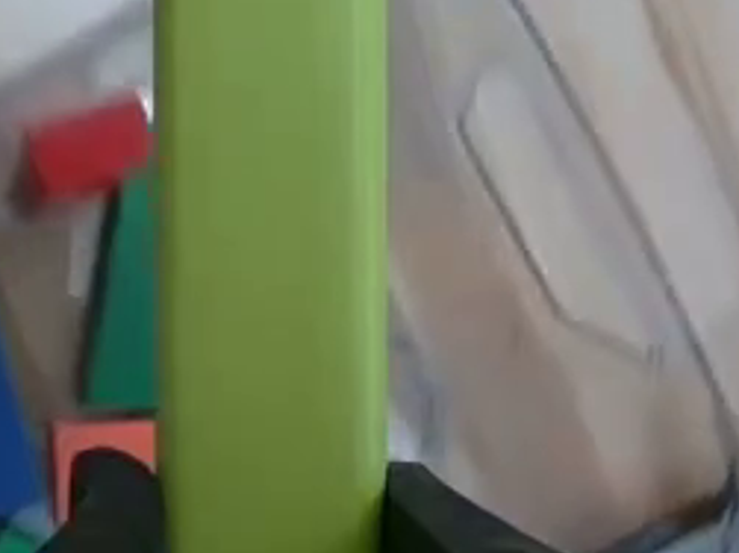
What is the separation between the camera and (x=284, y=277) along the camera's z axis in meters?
0.096

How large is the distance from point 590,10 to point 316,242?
255 millimetres

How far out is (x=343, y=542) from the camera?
0.096m

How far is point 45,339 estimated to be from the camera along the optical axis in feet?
0.853

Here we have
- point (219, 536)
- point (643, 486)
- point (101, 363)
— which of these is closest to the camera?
point (219, 536)

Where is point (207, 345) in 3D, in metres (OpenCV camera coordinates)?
(-0.016, 0.007, 0.095)

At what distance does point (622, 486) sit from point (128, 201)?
0.194 meters

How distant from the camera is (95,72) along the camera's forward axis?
264 mm

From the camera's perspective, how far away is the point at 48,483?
0.823ft

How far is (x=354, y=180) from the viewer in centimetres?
9.7

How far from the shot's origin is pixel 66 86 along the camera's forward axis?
0.857 feet

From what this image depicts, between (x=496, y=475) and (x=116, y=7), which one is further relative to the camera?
(x=496, y=475)

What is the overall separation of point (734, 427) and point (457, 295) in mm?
116

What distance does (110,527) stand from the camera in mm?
82

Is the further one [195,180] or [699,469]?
[699,469]

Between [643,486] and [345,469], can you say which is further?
[643,486]

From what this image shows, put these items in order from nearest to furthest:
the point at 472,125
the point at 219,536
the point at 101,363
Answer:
the point at 219,536 < the point at 101,363 < the point at 472,125

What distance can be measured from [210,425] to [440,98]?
8.90 inches

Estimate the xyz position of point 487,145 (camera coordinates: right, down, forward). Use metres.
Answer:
(0.035, -0.040, 0.314)

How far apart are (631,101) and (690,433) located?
0.114 metres

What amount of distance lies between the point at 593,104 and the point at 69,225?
0.172 meters

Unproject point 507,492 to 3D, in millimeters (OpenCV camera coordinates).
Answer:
(43, 71, 321)

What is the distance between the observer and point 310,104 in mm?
97
